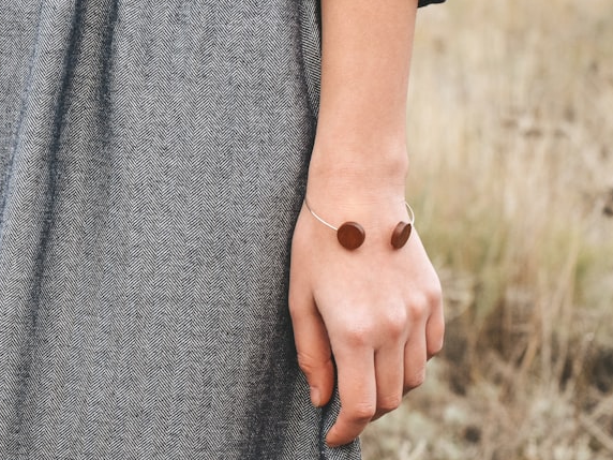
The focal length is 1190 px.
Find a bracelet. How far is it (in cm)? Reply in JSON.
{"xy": [358, 234], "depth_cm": 72.8}
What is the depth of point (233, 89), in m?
0.766
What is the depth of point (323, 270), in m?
0.741
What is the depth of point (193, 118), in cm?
76.5
